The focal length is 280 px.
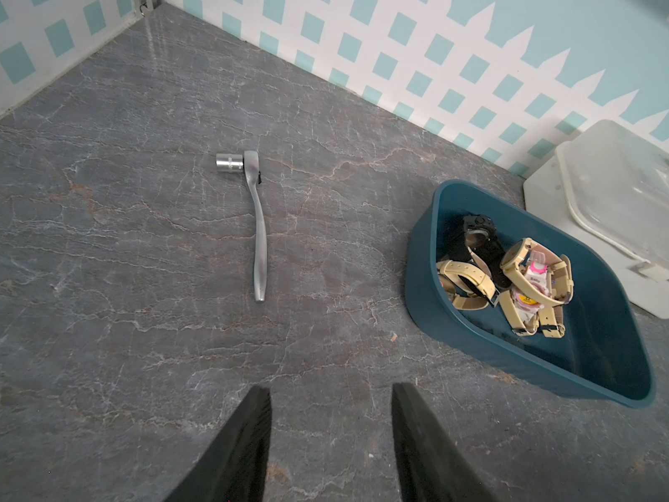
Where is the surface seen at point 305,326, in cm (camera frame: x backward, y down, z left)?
(-24.6, 6.2, 2.6)

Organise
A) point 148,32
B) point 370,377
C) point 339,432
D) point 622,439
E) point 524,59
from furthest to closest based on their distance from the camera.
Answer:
point 524,59, point 148,32, point 622,439, point 370,377, point 339,432

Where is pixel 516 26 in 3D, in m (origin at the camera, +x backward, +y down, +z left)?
(-0.369, -0.278, -0.240)

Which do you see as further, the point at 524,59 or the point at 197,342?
the point at 524,59

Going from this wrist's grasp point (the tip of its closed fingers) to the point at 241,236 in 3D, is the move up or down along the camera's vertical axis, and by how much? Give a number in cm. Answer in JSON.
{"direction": "up", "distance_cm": 6.1}

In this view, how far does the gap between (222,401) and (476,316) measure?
26.6 cm

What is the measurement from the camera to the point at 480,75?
0.419 m

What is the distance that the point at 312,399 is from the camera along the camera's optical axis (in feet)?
0.730

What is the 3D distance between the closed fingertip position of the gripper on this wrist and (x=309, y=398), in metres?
0.140

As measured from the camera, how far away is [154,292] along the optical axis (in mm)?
217

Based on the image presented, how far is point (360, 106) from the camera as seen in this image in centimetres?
42.5

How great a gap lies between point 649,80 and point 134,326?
668 millimetres

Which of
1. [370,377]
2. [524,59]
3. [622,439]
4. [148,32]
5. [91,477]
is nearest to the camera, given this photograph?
[91,477]

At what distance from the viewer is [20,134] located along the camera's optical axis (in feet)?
0.767

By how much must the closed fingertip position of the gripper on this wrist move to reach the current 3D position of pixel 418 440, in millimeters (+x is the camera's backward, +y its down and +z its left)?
(25, -3, -23)

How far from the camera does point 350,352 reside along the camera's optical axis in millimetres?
251

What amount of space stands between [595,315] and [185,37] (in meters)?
0.606

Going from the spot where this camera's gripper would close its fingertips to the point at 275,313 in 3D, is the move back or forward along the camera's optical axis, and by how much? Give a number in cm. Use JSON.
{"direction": "forward", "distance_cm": 14.6}

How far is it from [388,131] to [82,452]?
44.6 cm

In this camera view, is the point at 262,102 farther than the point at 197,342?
Yes

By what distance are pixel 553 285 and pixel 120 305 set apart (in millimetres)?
405

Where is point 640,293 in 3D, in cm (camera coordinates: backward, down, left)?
(-41.1, 5.7, -43.5)

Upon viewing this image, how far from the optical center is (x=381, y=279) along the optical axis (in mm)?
297

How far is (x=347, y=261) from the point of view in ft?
0.958

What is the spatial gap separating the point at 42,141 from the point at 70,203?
6.9 cm

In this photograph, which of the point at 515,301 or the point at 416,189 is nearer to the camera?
the point at 515,301

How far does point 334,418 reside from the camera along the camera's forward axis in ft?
0.729
